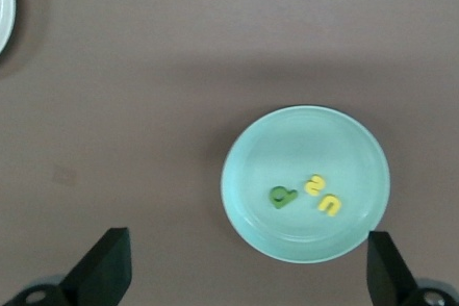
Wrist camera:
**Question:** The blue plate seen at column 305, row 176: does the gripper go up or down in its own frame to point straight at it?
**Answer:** Move down.

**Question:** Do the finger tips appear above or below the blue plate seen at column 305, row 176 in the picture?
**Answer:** The finger tips appear below the blue plate seen at column 305, row 176 in the picture.

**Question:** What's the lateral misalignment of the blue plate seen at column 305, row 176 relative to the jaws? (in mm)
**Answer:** Looks like 46 millimetres to the right.

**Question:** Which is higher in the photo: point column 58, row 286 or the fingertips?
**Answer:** The fingertips are higher in the photo.

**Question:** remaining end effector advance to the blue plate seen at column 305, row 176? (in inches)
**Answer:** Still 12.9 inches.

